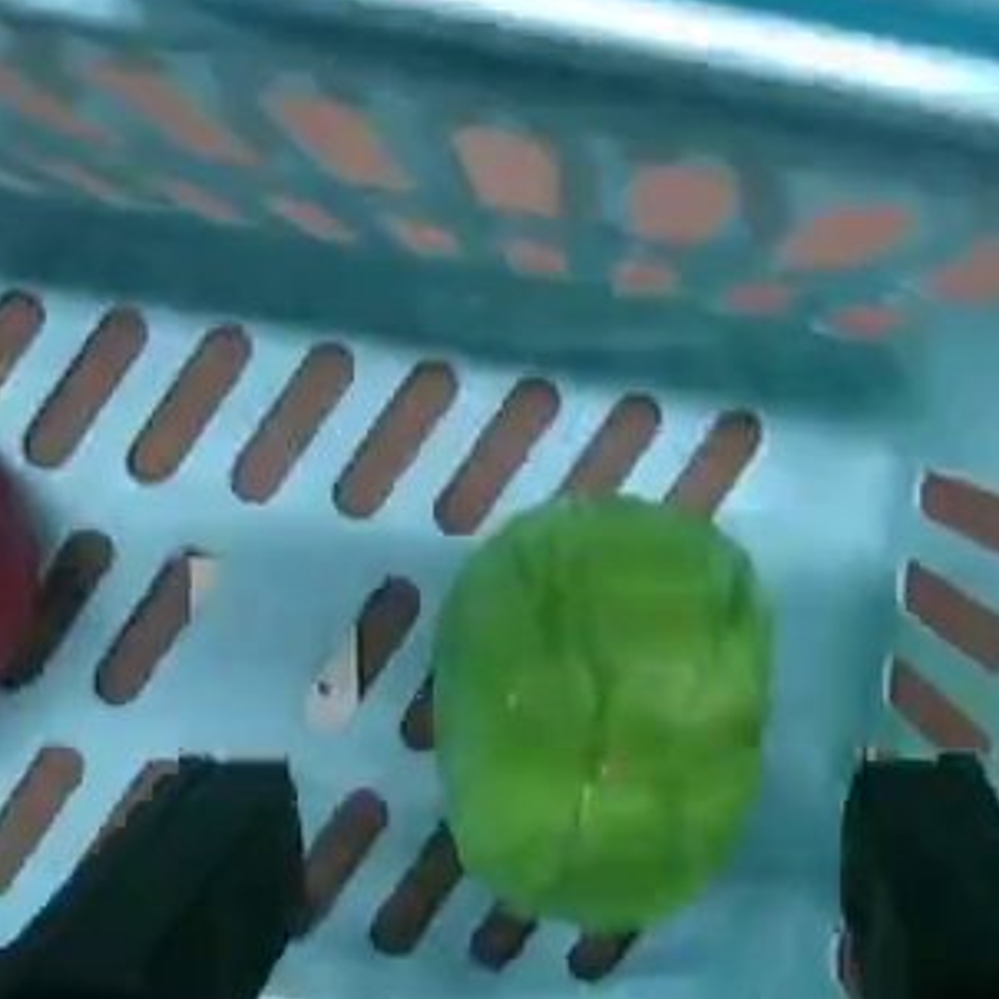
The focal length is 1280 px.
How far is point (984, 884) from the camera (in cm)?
11.0
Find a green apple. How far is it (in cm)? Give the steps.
Position in the image: (600, 712)
Edge pixels: (577, 928), (621, 493)
Size in the image = √((621 − 577)² + (928 − 493)²) = 437 px
Physical size ≈ 7.4 cm
Depth = focal length × physical size ÷ size in the image = 1280 × 7.4 ÷ 437 = 21.7 cm
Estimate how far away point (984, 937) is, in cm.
10.2
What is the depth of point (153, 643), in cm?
27.1
